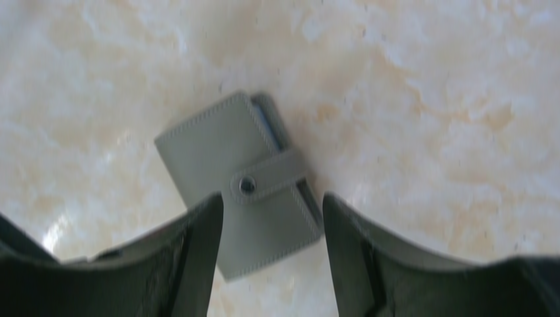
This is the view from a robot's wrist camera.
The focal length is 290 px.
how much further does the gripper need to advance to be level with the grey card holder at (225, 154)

37 millimeters

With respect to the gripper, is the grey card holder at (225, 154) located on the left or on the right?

left

